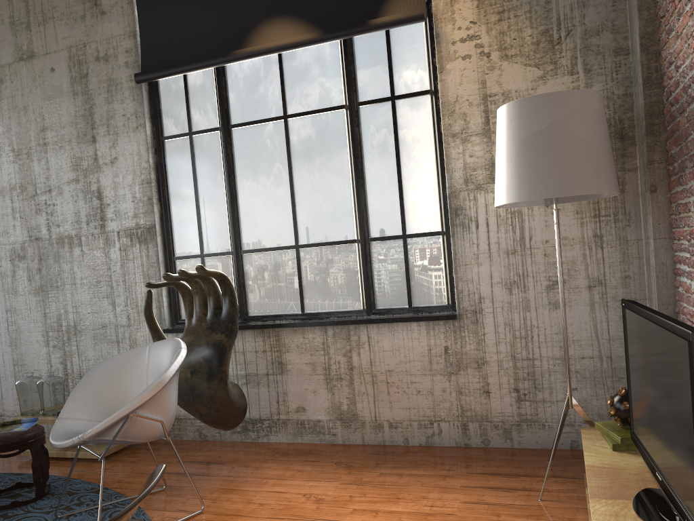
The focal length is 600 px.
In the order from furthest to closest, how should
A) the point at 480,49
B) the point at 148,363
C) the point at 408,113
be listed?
the point at 408,113 > the point at 480,49 > the point at 148,363

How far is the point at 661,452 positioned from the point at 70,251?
16.3 feet

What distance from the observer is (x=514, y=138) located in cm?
334

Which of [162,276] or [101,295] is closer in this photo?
[162,276]

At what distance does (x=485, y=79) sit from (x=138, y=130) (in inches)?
115

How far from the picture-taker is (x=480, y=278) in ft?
14.0

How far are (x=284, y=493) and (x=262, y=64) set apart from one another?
326 centimetres

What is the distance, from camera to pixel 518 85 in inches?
162

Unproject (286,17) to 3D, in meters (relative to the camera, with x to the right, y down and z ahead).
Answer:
(-0.46, -2.01, 4.60)

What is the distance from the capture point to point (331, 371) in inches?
185

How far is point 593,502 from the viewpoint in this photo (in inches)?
98.0

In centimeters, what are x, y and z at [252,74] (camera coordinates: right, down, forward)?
(-77, -167, 487)

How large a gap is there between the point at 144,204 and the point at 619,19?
3876 millimetres

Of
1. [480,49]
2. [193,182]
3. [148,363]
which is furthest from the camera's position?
[193,182]

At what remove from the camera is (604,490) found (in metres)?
2.59

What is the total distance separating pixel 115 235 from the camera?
5.30 m

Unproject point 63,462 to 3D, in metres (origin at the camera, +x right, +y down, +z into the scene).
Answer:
(-2.30, 1.47, 4.86)

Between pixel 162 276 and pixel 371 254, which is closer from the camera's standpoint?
pixel 162 276

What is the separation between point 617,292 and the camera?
3982 mm

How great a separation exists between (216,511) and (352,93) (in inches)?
121

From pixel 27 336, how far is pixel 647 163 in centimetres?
541

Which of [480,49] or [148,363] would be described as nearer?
[148,363]

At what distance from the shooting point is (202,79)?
5.02 metres
